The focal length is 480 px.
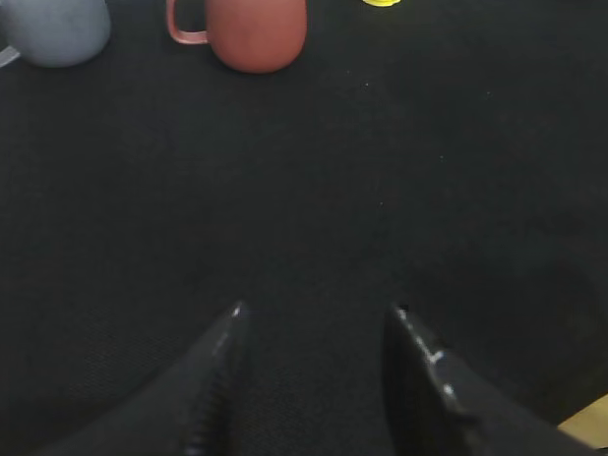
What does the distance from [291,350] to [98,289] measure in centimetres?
12.6

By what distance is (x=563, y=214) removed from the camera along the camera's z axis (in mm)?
347

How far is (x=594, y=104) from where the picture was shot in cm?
41.4

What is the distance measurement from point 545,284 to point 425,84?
20.2 cm

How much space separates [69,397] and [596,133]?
422mm

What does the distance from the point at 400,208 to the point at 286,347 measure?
0.13m

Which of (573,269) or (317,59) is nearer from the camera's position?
(573,269)

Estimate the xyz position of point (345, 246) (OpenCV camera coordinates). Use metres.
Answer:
(0.028, 0.012, 0.326)

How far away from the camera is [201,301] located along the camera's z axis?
301 millimetres

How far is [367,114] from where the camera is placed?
400 mm

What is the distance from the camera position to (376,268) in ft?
1.04

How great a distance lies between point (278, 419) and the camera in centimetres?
26.4

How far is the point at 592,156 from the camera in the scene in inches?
14.95

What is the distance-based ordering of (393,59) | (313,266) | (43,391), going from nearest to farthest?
(43,391), (313,266), (393,59)

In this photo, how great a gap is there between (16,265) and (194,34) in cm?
24.5

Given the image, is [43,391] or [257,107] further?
[257,107]

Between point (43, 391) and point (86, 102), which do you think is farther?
point (86, 102)

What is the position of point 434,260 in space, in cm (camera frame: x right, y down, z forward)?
(8.6, 2.2, 32.2)

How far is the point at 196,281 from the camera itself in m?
0.31

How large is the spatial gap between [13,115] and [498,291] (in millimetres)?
386

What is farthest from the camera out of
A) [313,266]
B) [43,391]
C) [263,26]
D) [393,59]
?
[393,59]

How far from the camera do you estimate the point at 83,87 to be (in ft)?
1.34

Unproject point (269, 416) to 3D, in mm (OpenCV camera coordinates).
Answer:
(-19, 101, 265)
